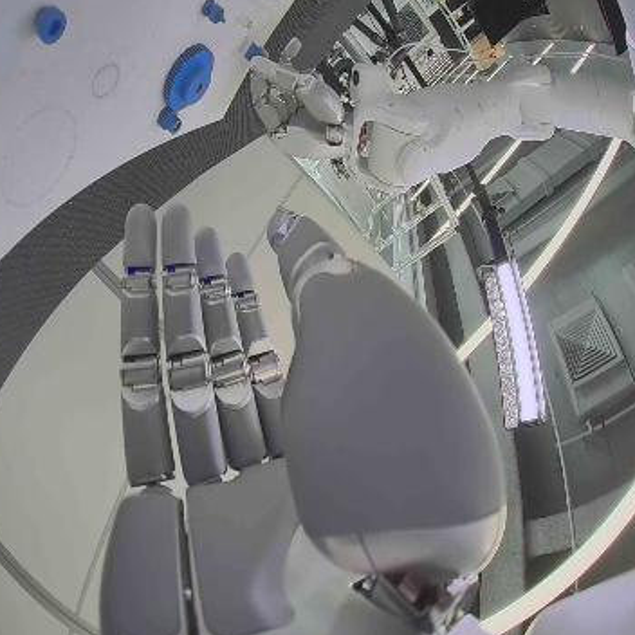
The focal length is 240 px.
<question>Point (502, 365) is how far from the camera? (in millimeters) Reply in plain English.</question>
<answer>Point (502, 365) has a depth from the camera of 537 mm.</answer>
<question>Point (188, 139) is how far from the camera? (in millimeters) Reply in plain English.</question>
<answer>Point (188, 139) has a depth from the camera of 303 mm.</answer>
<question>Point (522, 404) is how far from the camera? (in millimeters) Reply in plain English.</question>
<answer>Point (522, 404) has a depth from the camera of 473 mm.</answer>
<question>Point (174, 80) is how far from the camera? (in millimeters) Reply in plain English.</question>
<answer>Point (174, 80) has a depth from the camera of 161 mm.</answer>
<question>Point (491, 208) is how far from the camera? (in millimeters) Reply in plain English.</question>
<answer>Point (491, 208) has a depth from the camera of 631 mm.</answer>
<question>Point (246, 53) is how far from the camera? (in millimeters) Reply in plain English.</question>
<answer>Point (246, 53) has a depth from the camera of 238 mm.</answer>
